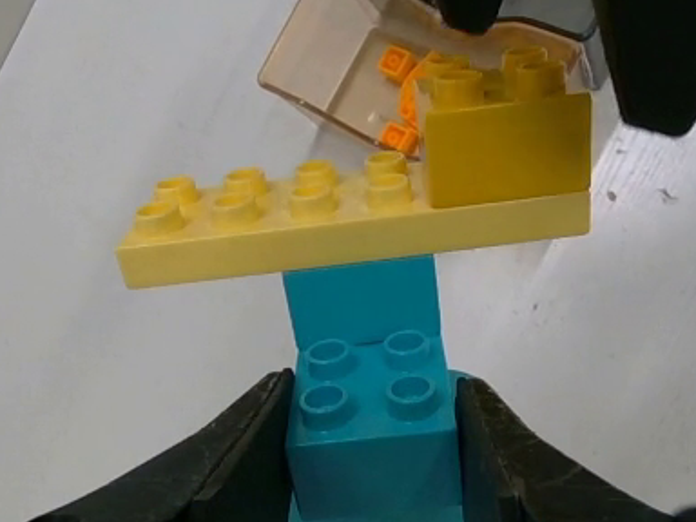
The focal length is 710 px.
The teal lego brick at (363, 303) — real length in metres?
about 0.031 m
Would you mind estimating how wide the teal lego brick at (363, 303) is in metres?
about 0.017 m
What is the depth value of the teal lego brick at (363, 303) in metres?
about 0.149 m
